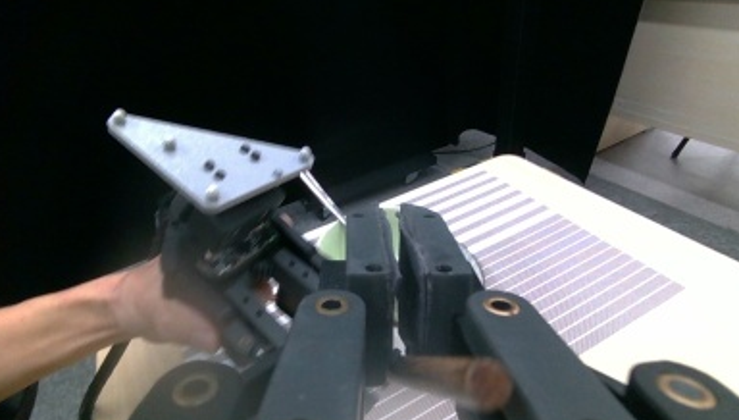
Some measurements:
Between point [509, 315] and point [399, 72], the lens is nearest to point [509, 315].
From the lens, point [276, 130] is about 1.33 metres away.
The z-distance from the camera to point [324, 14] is 1.23 metres.
